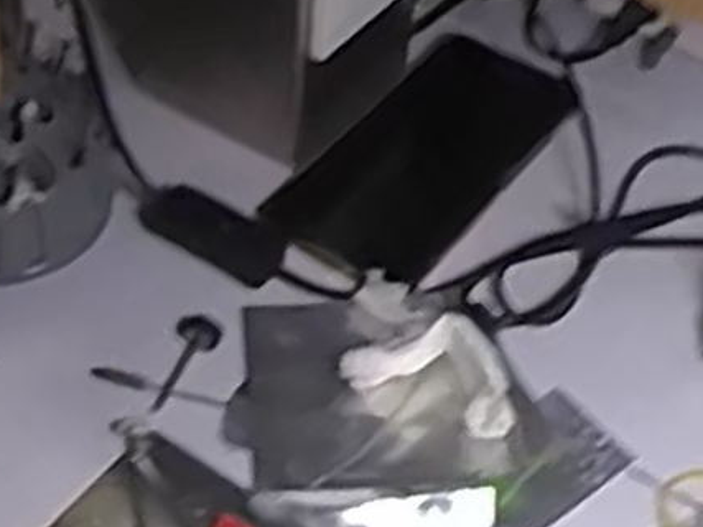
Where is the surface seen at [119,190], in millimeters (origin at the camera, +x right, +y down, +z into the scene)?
(-104, -33, 568)

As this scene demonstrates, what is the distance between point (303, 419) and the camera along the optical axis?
0.50 m

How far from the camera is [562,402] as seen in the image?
0.52 m

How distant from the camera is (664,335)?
0.54 metres

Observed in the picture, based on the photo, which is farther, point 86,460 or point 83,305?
point 83,305

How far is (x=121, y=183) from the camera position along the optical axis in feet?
1.87

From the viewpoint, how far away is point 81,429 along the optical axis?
488 millimetres

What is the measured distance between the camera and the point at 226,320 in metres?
0.53

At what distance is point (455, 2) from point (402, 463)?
0.984ft

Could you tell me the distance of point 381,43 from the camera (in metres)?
0.65

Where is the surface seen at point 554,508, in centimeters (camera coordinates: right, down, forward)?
(7.5, 9.0, 48.4)

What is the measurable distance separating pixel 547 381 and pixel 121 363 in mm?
173

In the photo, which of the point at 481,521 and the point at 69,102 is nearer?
the point at 481,521

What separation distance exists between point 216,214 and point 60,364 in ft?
0.30

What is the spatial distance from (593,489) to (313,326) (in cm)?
12.8

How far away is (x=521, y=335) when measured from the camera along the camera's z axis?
1.753 ft

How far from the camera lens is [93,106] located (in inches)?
21.54

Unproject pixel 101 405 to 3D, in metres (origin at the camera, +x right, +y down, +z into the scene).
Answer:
(-0.097, 0.055, 0.498)

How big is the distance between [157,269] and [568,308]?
17.5 cm

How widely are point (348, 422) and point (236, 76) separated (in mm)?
192
